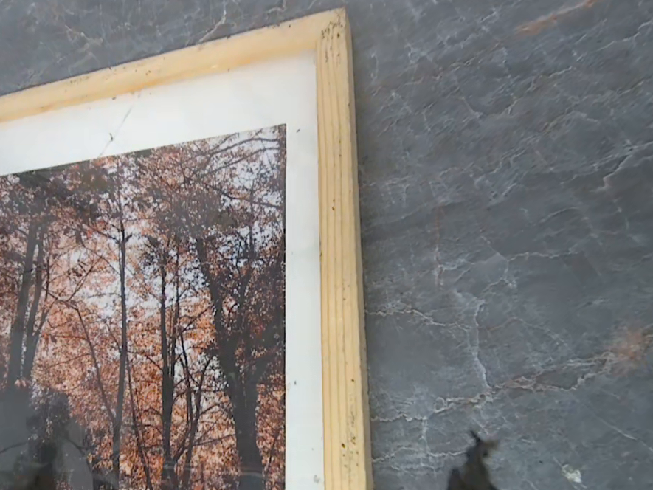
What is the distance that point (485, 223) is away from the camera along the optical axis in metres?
0.28

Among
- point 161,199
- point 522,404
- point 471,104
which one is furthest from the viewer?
point 161,199

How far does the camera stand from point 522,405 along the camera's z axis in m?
0.25

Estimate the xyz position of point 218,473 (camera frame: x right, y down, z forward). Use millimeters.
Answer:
(-58, 112, 265)

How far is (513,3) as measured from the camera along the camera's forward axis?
0.31m

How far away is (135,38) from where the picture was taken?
0.38 metres

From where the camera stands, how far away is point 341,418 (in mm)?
250

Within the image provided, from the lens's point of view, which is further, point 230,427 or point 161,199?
point 161,199

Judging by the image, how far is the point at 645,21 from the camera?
11.34 inches

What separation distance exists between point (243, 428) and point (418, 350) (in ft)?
0.33

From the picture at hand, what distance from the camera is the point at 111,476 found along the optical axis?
27.7cm

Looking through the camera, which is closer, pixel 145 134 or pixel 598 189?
pixel 598 189

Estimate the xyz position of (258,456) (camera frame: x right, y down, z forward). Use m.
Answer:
(-0.037, 0.102, 0.263)

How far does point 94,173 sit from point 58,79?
0.12m

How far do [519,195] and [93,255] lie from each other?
0.26 m

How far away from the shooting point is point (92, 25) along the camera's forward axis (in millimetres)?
397

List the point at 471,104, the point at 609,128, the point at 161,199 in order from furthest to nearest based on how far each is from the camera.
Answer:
1. the point at 161,199
2. the point at 471,104
3. the point at 609,128

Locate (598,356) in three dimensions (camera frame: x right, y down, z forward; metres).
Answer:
(0.119, 0.046, 0.252)

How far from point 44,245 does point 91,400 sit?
113 millimetres

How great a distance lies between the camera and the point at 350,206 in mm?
277

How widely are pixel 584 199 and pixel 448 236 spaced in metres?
0.06

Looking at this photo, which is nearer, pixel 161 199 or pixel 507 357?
pixel 507 357

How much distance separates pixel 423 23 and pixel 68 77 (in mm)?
284
